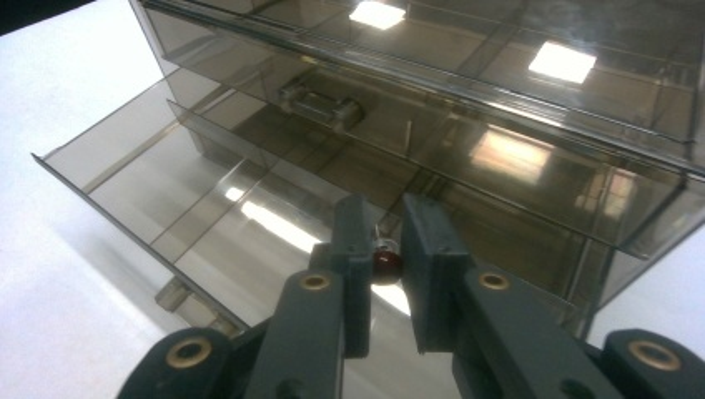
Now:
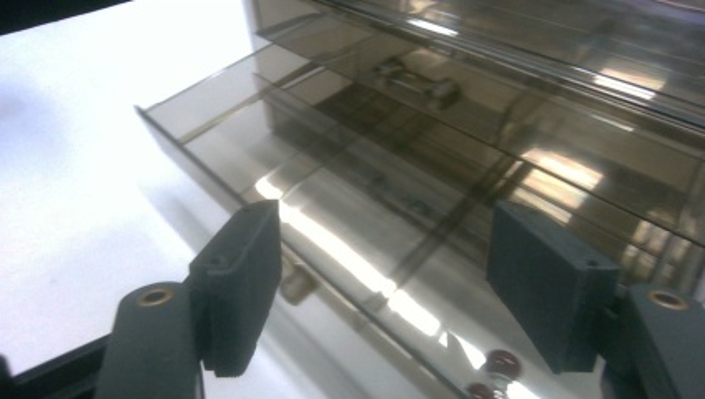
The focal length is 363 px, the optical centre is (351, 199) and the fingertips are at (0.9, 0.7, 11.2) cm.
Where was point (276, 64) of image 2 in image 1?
[189, 88]
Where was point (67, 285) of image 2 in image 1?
out of view
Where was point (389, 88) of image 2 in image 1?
[296, 111]
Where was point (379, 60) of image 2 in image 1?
[285, 81]
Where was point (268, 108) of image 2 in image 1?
[191, 133]
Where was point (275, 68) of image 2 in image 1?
[189, 93]
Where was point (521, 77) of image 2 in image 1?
[418, 94]
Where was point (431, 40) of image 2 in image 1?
[327, 60]
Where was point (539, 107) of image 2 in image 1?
[443, 122]
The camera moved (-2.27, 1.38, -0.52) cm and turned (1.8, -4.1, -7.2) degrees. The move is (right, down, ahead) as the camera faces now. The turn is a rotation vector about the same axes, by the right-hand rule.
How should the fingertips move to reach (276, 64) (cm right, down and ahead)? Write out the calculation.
Match in image 1: (189, 88)
Lens distortion: small
Corrected for the turn = (189, 88) rotated by (-1.8, 4.1, 7.2) degrees = (234, 86)
Disparity in x = 234 - 276 = -42 px
Pixels from centre = 234 - 351 = -117 px
Depth = (focal length * move right - pixels from centre * move ahead) / disparity = (363 * (-2.27) - (-117) * (-0.52)) / (-42) = (-824.01 - 60.84) / (-42) = -884.85 / (-42) = 21.1 cm
Right of the camera = (x - centre x) * depth / focal length = (276 - 351) * 21.1 / 363 = -4.4 cm
Down from the camera = (y - centre y) * depth / focal length = (64 - 199) * 21.1 / 363 = -7.8 cm
Offset = (right, down, depth) - fingertips = (-4.4, -7.8, 21.1) - (0.9, 0.7, 11.2) = (-5.3, -8.5, 9.9) cm
Between the fingers? no
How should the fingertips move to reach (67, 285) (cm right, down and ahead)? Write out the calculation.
Match in image 1: out of view, so can't triangulate
Depth: about 18.2 cm
Right of the camera: about -14.4 cm
Down from the camera: about 4.4 cm
Offset = (right, down, depth) - fingertips = (-14.4, 4.4, 18.2) - (0.9, 0.7, 11.2) = (-15.3, 3.7, 7.0) cm
Between the fingers? no
